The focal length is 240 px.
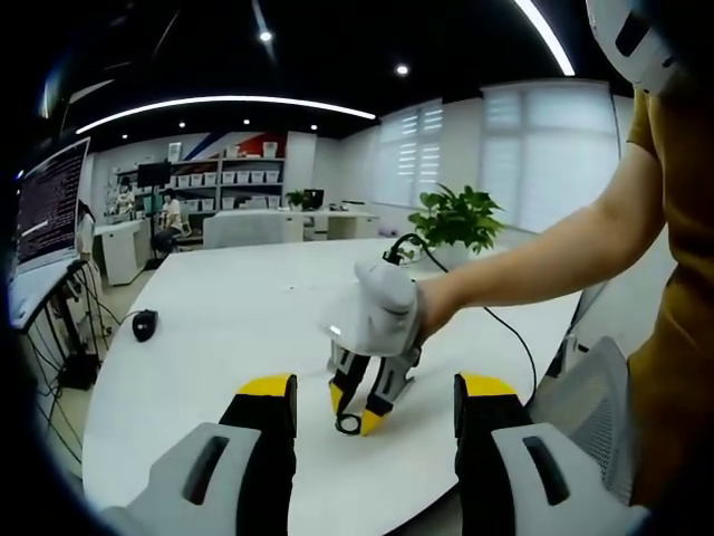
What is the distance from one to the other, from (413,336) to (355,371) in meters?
0.088

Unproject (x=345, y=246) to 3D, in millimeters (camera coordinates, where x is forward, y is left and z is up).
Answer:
(1232, 115, 143)

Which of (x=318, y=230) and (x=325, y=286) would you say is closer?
(x=325, y=286)

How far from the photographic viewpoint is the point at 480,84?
2000mm

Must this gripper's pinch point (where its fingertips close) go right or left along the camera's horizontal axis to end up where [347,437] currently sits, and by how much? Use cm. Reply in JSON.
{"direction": "left", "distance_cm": 2.7}

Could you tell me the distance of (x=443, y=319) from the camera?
22.4 cm

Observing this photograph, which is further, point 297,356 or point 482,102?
point 482,102

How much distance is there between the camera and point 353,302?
0.584ft

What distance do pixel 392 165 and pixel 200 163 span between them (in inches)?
133.02

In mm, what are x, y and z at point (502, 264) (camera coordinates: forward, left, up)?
(211, -137, 9)

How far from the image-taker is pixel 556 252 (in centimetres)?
18.1

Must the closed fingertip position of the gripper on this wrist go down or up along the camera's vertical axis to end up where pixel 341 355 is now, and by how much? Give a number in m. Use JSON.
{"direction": "down", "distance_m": 0.035}

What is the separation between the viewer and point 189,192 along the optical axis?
3000 millimetres

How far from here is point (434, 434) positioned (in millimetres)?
238

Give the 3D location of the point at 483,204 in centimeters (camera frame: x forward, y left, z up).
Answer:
(86.0, -47.9, 28.2)

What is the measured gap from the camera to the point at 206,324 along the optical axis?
0.403 m

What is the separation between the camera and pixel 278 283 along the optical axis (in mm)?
660

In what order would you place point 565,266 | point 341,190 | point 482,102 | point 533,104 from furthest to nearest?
1. point 341,190
2. point 482,102
3. point 533,104
4. point 565,266

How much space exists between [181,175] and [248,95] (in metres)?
1.762

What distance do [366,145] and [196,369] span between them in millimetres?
4730

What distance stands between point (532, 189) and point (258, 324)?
2507 mm

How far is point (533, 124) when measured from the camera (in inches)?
64.33

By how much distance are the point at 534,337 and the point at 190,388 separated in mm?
711

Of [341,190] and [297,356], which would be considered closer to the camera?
[297,356]

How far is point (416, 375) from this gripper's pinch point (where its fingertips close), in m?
0.269

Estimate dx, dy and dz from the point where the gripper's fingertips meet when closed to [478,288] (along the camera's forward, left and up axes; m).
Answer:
(0.103, -0.108, 0.043)

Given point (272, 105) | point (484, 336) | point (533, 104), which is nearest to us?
point (484, 336)
